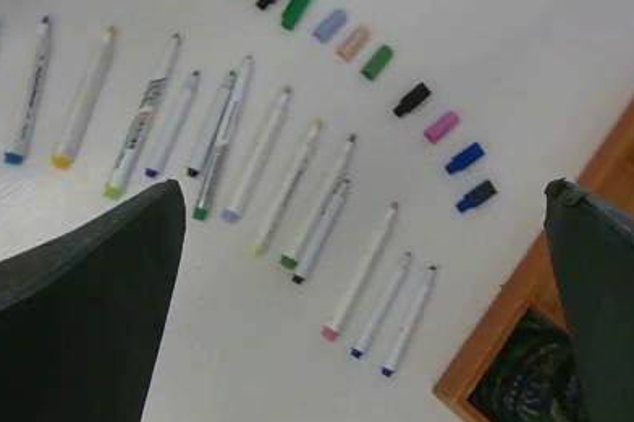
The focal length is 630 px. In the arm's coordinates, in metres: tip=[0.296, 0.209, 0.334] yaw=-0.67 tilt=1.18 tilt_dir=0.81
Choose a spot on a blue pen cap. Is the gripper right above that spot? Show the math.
Blue pen cap: at (474, 149)
Where the gripper would land: (268, 266)
Gap right in the image ≈ 0.158 m
Gap up in the image ≈ 0.093 m
Image right, in the arm's axes = (cos(yaw), sin(yaw)) = (cos(-0.67), sin(-0.67)) = (0.784, -0.621)
Image up, in the arm's axes = (-sin(yaw), cos(yaw)) = (0.621, 0.784)
Move = gap right * image right + gap up * image up = 0.158 * (0.784, -0.621) + 0.093 * (0.621, 0.784) = (0.182, -0.025) m
New position = tip + move = (0.296, 0.209) + (0.182, -0.025) = (0.478, 0.184) m
Distance to move = sqrt(0.182^2 + (-0.025)^2) = 0.184 m
Lined up (within 0.02 m)? 0.184 >= 0.02, so no
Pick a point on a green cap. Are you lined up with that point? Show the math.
Green cap: at (298, 4)
Where the gripper would land: (268, 266)
Gap right in the image ≈ 0.013 m
Gap up in the image ≈ 0.206 m
Image right, in the arm's axes = (cos(yaw), sin(yaw)) = (cos(-0.67), sin(-0.67)) = (0.784, -0.621)
Image up, in the arm's axes = (-sin(yaw), cos(yaw)) = (0.621, 0.784)
Move = gap right * image right + gap up * image up = 0.013 * (0.784, -0.621) + 0.206 * (0.621, 0.784) = (0.138, 0.153) m
New position = tip + move = (0.296, 0.209) + (0.138, 0.153) = (0.434, 0.362) m
Distance to move = sqrt(0.138^2 + 0.153^2) = 0.206 m
Lined up (within 0.02 m)? 0.206 >= 0.02, so no
